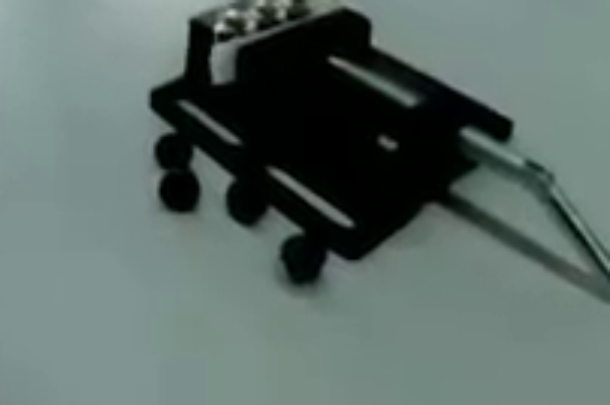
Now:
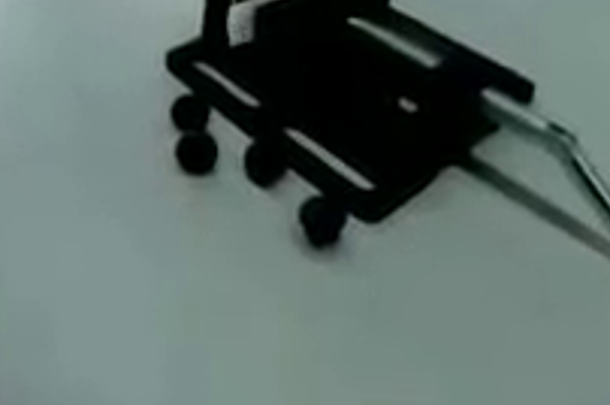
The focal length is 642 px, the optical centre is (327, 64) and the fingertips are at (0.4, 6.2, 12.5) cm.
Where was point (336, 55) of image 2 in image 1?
[317, 94]
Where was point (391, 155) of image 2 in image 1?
[371, 193]
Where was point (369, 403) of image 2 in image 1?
out of view
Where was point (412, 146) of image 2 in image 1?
[392, 184]
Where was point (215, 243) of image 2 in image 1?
[199, 278]
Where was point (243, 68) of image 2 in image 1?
[225, 106]
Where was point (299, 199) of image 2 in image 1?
[281, 237]
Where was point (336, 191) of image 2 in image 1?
[317, 229]
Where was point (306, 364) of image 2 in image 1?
[289, 396]
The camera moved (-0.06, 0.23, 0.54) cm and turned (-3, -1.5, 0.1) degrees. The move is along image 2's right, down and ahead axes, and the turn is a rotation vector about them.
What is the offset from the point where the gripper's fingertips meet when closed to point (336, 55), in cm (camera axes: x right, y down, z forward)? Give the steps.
Same point in image 1: (317, 94)
Lens distortion: small
Corrected for the turn = (317, 94) rotated by (3, 1.5, -0.1) degrees = (334, 60)
Parallax in y = 60 - 55 = 5 px, too small to triangulate
Estimated depth ~ 31.4 cm
Right of the camera = (x - centre x) * depth / focal length = (336 - 327) * 31.4 / 642 = 0.4 cm
Down from the camera = (y - centre y) * depth / focal length = (55 - 64) * 31.4 / 642 = -0.4 cm
From the fingertips = (right, down, depth) - fingertips = (0.4, -0.4, 31.4) - (0.4, 6.2, 12.5) = (0.0, -6.6, 18.9) cm
Would closing now pinch that exact spot? no
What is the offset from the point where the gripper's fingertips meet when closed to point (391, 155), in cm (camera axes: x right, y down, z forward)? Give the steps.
Same point in image 1: (371, 193)
Lens distortion: small
Corrected for the turn = (371, 193) rotated by (3, 1.5, -0.1) degrees = (388, 159)
Parallax in y = 159 - 155 = 4 px, too small to triangulate
Estimated depth ~ 27.5 cm
Right of the camera = (x - centre x) * depth / focal length = (391 - 327) * 27.5 / 642 = 2.7 cm
Down from the camera = (y - centre y) * depth / focal length = (155 - 64) * 27.5 / 642 = 3.9 cm
From the fingertips = (right, down, depth) - fingertips = (2.7, 3.9, 27.5) - (0.4, 6.2, 12.5) = (2.3, -2.3, 15.0) cm
Would closing now pinch that exact spot? no
